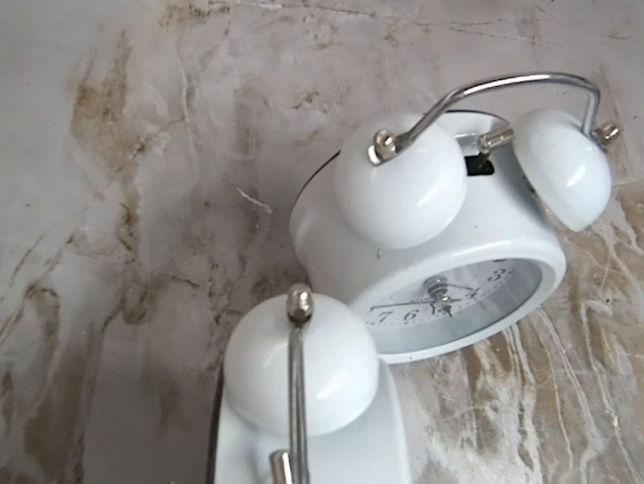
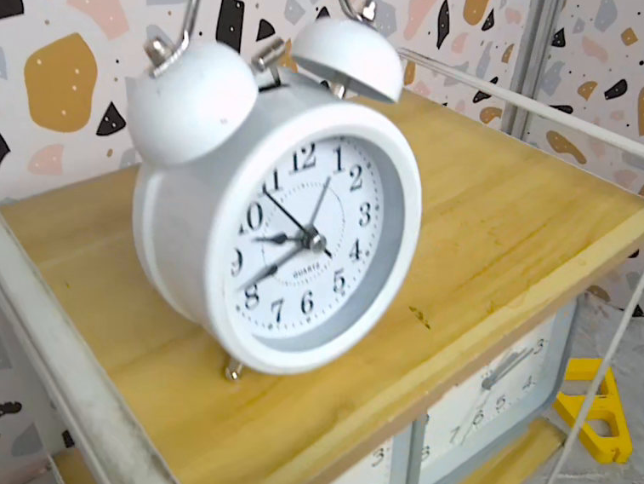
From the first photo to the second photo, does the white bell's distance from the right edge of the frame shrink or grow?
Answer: grow
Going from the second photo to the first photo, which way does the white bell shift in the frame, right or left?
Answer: right
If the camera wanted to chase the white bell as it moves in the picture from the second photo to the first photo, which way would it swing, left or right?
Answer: right
